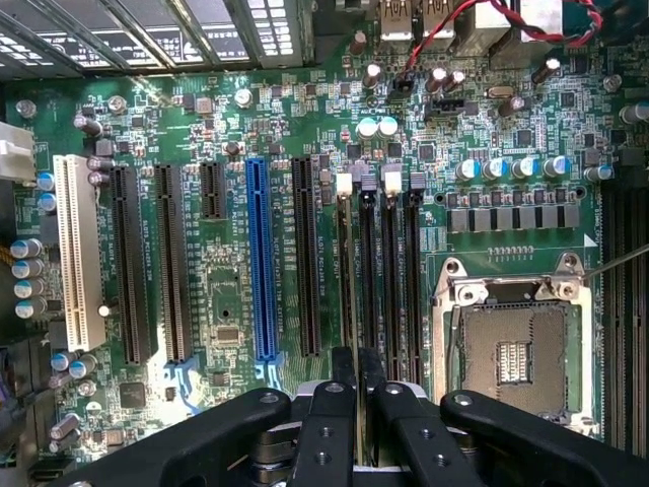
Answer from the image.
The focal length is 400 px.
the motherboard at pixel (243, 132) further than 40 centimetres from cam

no

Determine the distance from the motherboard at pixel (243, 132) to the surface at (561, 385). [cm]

roughly 19.4 centimetres

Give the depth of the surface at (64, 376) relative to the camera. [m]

roughly 0.180 metres

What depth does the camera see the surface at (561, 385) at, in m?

roughly 0.191 metres

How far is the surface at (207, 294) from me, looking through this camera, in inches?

roughly 7.5 inches

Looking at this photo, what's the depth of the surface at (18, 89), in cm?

roughly 18.3 centimetres

